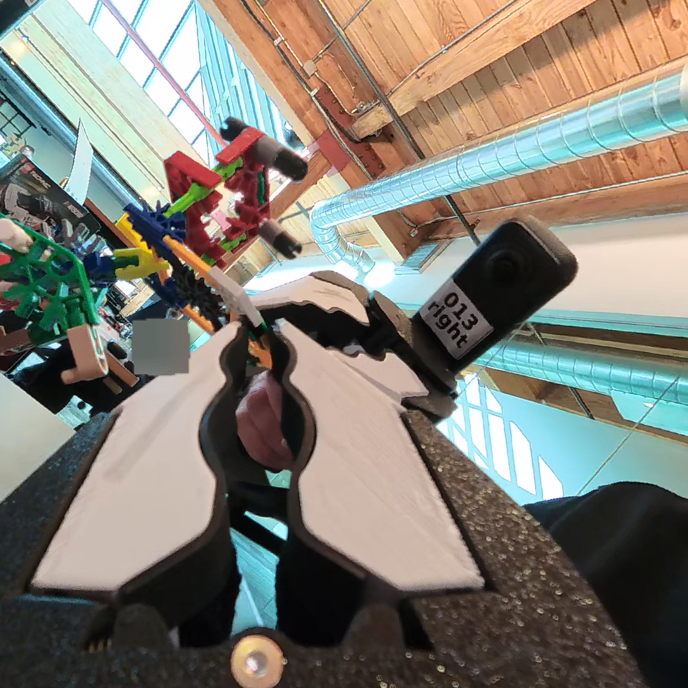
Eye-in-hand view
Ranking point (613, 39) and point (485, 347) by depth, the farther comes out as point (613, 39).
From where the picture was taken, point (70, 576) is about 0.2 feet away.
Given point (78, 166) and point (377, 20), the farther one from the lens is point (377, 20).
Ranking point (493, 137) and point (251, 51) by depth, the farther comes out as point (251, 51).
